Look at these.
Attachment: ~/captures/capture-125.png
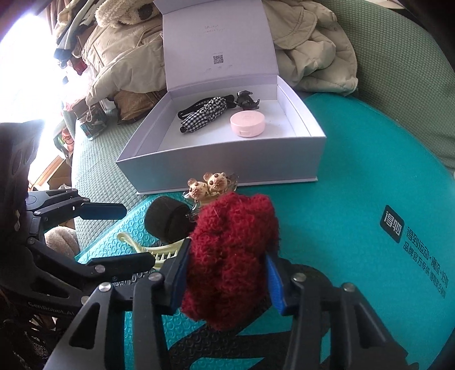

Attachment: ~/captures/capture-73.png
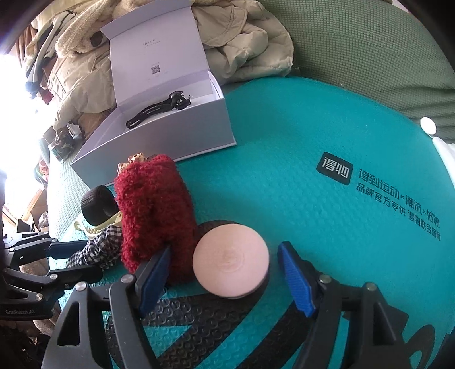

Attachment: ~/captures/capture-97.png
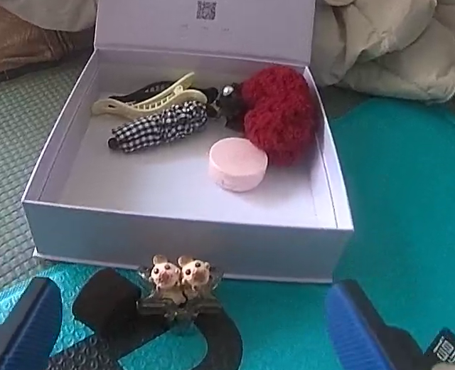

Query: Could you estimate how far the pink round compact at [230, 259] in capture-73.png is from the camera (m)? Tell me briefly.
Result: 0.104 m from the camera.
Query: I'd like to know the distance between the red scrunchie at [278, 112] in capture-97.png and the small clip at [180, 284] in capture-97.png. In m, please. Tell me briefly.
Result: Roughly 0.173 m.
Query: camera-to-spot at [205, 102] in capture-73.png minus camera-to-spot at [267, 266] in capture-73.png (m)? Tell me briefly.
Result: 0.210 m farther.
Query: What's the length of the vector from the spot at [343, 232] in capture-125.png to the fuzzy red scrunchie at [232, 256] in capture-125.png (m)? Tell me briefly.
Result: approx 0.123 m
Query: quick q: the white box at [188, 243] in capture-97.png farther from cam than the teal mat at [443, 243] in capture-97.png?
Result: No
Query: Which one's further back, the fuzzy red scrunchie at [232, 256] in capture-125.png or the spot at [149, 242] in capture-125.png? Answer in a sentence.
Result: The farther one is the spot at [149, 242] in capture-125.png.
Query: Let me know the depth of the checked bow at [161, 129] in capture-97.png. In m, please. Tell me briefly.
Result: Somewhere near 0.393 m.
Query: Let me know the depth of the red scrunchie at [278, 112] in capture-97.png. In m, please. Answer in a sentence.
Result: Its depth is about 0.366 m.
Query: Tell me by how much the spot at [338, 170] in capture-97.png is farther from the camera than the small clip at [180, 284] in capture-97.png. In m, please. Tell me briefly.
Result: By about 0.056 m.
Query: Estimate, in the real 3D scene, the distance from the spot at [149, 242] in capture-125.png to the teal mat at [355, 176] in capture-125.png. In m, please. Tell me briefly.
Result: Looks like 0.260 m.
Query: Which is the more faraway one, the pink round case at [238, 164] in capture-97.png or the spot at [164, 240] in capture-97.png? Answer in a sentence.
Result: The pink round case at [238, 164] in capture-97.png is further away.
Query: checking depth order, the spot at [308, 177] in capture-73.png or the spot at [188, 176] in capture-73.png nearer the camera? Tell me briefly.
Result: The spot at [308, 177] in capture-73.png.
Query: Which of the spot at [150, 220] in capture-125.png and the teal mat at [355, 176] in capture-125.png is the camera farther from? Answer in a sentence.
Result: The teal mat at [355, 176] in capture-125.png sits farther back.
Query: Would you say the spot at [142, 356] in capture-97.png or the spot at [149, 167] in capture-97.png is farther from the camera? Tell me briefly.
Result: The spot at [149, 167] in capture-97.png, I'd say.
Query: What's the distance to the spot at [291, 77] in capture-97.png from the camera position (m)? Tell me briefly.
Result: Estimated at 0.389 m.
